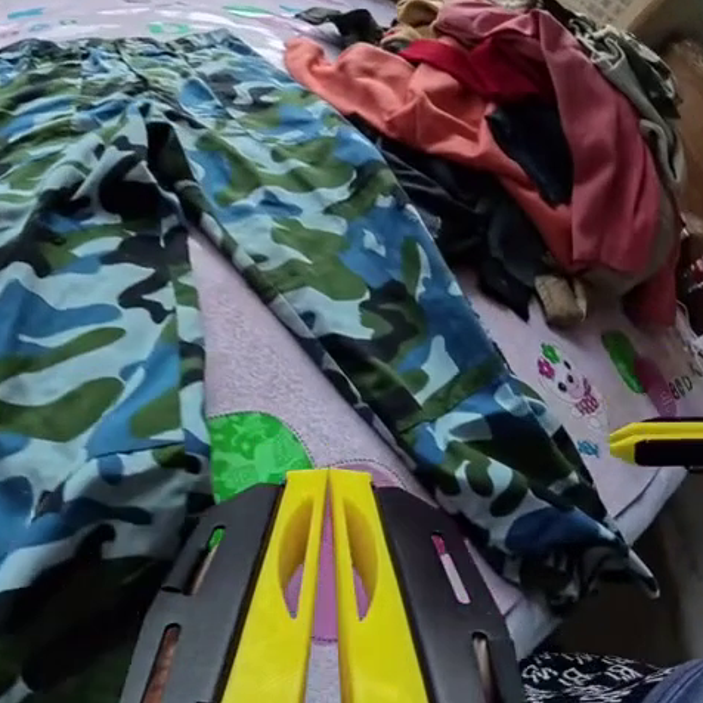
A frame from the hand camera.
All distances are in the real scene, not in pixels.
- Give me the direct distance from the point at (x=237, y=683) to the point at (x=45, y=386).
- Approximately 28.6 cm
- Next, the distance between the point at (x=19, y=161) and the point at (x=265, y=390).
- Approximately 39.0 cm
- What depth does the camera see the point at (x=494, y=395) at?
- Approximately 38.9 cm
- Estimate how far the point at (x=177, y=203) lies from the point at (x=584, y=443) in the physical scene.
- Approximately 54.5 cm
